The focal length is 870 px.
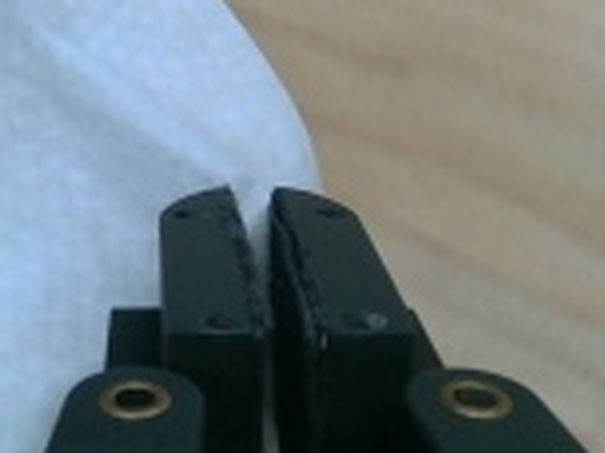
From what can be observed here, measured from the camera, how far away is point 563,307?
128 mm

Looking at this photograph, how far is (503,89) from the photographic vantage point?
146 millimetres

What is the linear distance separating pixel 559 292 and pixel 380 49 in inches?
1.95

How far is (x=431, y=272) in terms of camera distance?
0.426 ft

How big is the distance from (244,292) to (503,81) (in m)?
0.08

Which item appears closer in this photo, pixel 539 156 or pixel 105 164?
pixel 105 164

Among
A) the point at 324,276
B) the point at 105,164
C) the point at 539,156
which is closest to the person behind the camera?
the point at 324,276

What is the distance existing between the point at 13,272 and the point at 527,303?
0.234ft

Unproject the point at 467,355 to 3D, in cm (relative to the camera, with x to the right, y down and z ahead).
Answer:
(2.2, 1.8, 12.4)

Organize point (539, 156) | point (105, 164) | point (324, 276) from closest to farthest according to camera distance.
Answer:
point (324, 276) → point (105, 164) → point (539, 156)

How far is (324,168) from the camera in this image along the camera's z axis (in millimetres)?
131

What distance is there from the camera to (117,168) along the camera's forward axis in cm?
11.6

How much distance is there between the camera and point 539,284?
5.10 inches

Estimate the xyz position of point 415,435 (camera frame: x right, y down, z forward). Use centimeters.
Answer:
(0.8, 1.6, 7.0)

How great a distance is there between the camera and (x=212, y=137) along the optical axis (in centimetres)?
11.6

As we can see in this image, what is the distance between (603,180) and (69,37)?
3.30 inches

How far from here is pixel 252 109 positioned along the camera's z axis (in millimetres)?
121

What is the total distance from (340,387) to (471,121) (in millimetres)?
77

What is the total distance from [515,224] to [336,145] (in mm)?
29

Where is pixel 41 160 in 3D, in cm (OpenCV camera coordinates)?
(-3.7, -0.9, 11.7)

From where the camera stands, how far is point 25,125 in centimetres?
12.1

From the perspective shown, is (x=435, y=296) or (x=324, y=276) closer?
(x=324, y=276)
